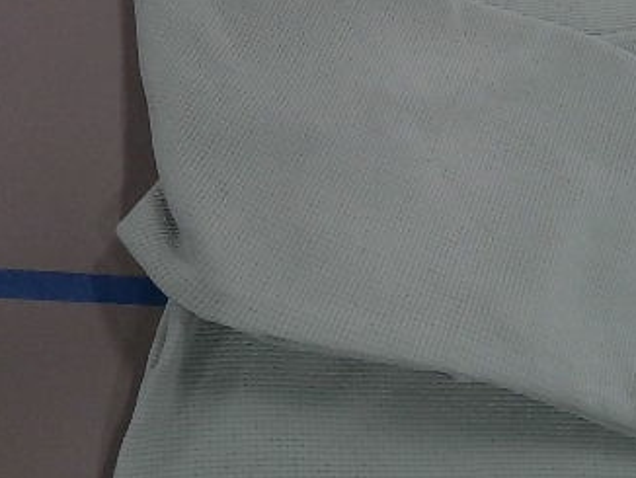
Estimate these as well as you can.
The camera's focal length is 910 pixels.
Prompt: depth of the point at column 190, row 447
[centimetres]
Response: 30.0 cm.

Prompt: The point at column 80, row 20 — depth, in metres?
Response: 0.346 m.

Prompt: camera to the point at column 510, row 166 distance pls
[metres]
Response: 0.350 m.

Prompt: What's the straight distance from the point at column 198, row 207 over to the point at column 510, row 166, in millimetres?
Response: 121 mm.

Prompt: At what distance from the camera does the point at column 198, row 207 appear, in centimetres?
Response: 32.4 cm.

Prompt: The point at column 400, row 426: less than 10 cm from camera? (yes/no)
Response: No.

